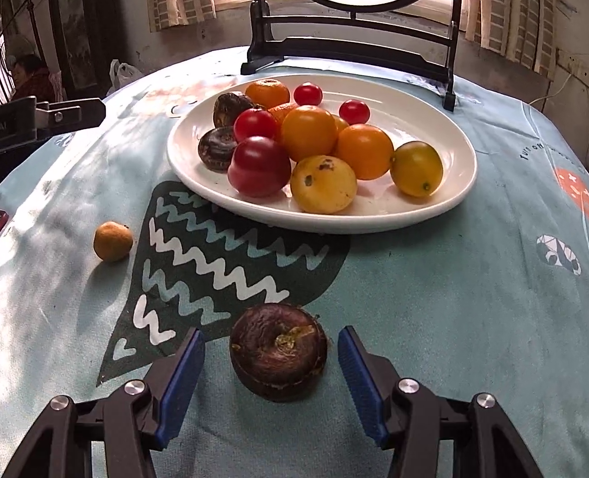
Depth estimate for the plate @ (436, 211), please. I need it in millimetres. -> 137 mm.
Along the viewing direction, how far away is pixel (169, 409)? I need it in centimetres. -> 6.5 cm.
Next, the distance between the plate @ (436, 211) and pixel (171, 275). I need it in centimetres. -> About 15.3 cm apart.
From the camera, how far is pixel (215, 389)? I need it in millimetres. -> The depth is 109 mm.
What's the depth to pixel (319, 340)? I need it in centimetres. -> It's roughly 11.0 cm from the lens.
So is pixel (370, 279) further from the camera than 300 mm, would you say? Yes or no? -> no
